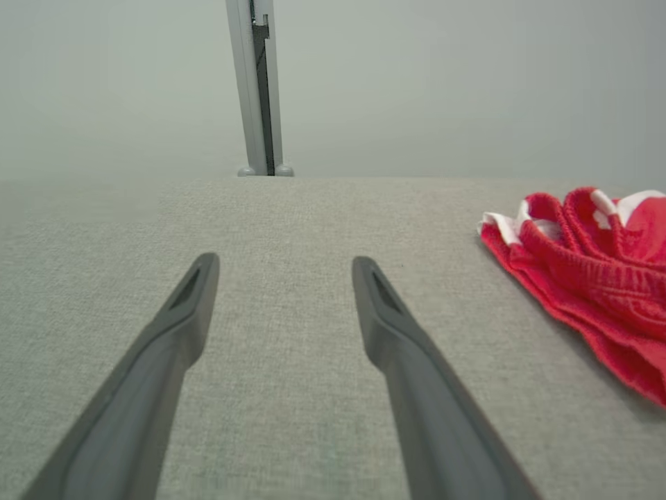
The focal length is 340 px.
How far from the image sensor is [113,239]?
0.840 ft

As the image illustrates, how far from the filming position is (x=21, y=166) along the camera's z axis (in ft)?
2.122

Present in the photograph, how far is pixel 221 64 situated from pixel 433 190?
435 millimetres

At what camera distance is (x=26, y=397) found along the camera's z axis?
14.8 centimetres

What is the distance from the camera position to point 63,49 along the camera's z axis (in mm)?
522

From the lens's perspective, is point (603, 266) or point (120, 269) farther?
point (120, 269)

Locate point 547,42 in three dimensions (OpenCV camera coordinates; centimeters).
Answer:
(32.4, -31.6, 53.9)

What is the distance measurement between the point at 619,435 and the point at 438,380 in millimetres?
148

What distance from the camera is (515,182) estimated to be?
1.223 feet

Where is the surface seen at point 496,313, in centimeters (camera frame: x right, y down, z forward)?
(9.5, 3.7, 21.0)

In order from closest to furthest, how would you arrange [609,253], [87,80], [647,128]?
[609,253], [87,80], [647,128]

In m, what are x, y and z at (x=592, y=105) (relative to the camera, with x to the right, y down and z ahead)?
(0.424, -0.238, 0.591)

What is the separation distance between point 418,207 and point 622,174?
57.6 cm

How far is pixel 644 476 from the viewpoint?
144 millimetres

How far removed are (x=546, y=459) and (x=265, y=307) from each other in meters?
0.150

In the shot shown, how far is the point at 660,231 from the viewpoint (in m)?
0.236

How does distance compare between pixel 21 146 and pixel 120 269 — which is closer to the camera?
pixel 120 269

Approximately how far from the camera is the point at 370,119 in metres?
0.610

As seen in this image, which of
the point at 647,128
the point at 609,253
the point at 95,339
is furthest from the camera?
the point at 647,128

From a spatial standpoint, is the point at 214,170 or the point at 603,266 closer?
the point at 603,266

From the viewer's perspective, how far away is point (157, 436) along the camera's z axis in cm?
6.0

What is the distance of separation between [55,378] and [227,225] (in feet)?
0.523

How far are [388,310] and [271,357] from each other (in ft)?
0.361
